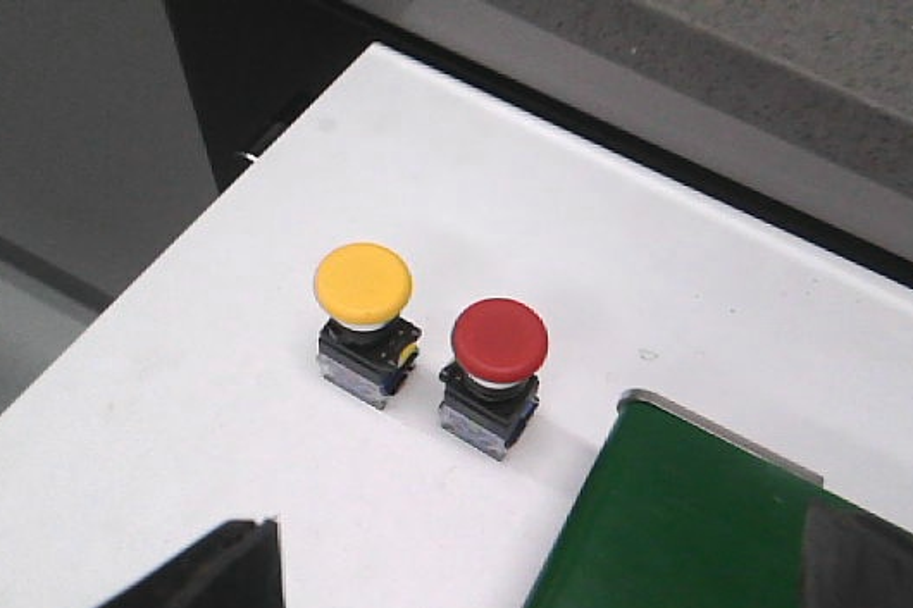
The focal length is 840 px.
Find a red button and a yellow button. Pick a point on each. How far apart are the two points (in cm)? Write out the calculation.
Red button: pixel (498, 336), depth ≈ 32.4 cm
Yellow button: pixel (360, 283), depth ≈ 32.9 cm
Gap across the image ≈ 5.8 cm
Depth gap = 32.9 − 32.4 = 0.5 cm
Straight-line distance = √(gap across the image² + depth gap²) = √(5.8² + 0.5²) = 5.8 cm
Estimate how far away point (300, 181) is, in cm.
44.3
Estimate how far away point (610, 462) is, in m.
0.312
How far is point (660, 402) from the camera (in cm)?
32.5
